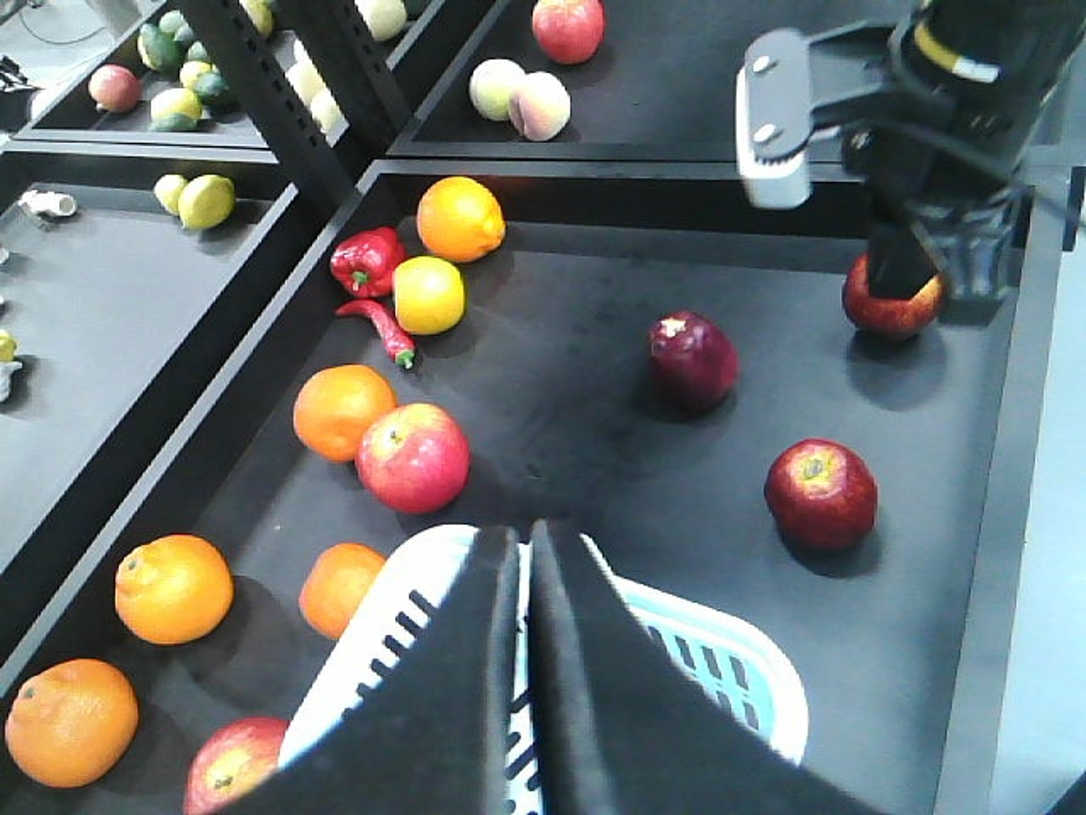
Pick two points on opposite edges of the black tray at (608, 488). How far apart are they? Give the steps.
Physical size ≈ 74.5 cm
Edges: (136, 488), (1027, 488)
Size in the image = 1027 − 136 = 891 px
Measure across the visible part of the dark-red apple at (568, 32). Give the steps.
Physical size ≈ 9.3 cm
Edges: (533, 32), (603, 32)
Size in the image = 603 − 533 = 70 px
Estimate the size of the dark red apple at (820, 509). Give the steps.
Physical size ≈ 7.7 cm
Edges: (820, 438), (820, 549)
Size in the image = 549 − 438 = 111 px
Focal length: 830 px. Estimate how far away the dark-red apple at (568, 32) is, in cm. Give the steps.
Distance = focal length × physical size / size in the image = 830 × 9.3 / 70 = 110.3 cm
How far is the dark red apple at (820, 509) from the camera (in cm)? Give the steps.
Distance = focal length × physical size / size in the image = 830 × 7.7 / 111 = 57.6 cm
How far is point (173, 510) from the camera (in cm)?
82.8
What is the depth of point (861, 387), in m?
0.690
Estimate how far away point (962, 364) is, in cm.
67.4
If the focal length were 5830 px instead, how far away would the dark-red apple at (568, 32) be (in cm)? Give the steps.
Distance = focal length × physical size / size in the image = 5830 × 9.3 / 70 = 774.6 cm
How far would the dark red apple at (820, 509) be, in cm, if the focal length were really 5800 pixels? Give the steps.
Distance = focal length × physical size / size in the image = 5800 × 7.7 / 111 = 402.3 cm
